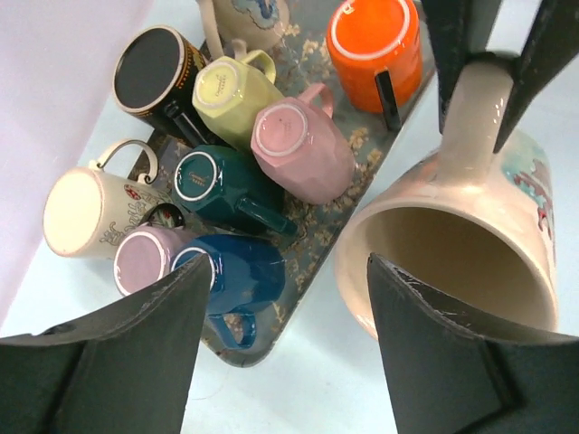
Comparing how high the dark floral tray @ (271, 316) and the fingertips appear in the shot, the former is lower.
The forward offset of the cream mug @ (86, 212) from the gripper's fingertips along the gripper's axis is 16.4 cm.
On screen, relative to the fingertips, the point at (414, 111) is higher.
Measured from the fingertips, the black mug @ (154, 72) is 31.2 cm away.
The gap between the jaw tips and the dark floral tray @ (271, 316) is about 26.3 cm.
